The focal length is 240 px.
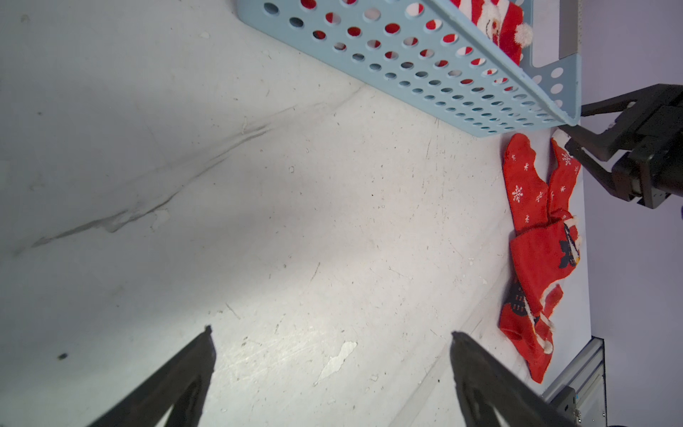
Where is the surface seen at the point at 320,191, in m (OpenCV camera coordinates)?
(-0.012, -0.012, 0.169)

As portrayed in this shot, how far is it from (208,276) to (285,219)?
53 millimetres

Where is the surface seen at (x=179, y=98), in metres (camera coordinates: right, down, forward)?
(-0.083, -0.056, 0.127)

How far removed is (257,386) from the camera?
0.144 m

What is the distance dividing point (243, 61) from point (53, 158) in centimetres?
10.0

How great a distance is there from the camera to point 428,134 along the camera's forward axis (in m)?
0.233

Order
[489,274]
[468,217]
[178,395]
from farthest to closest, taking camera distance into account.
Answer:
1. [489,274]
2. [468,217]
3. [178,395]

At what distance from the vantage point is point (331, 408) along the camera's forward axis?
0.169m

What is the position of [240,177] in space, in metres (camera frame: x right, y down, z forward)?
(-0.057, -0.018, 0.142)

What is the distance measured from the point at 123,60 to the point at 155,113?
0.025 metres

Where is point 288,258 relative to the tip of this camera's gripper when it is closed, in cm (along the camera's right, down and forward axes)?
(-3.2, -2.1, 6.1)

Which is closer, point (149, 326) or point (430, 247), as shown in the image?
point (149, 326)

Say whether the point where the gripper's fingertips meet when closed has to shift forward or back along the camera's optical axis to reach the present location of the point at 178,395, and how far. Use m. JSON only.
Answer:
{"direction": "back", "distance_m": 0.024}

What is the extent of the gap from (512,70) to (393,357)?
21.2cm

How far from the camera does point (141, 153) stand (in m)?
0.118

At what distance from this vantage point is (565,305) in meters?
0.418

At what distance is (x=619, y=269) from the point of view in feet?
1.585

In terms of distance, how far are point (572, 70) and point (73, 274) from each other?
377 mm

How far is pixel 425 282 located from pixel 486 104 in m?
0.152

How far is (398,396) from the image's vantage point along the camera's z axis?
0.203 meters

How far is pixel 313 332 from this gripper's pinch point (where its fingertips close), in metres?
0.075

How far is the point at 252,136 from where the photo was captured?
14.6 centimetres

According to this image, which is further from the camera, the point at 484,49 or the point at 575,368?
the point at 575,368

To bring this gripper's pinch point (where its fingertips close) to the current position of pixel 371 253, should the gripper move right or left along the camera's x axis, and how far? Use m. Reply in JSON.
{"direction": "right", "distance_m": 0.027}

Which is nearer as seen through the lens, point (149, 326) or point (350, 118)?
point (149, 326)

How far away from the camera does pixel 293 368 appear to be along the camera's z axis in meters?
0.155

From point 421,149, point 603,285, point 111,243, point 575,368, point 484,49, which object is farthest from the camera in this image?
point 603,285
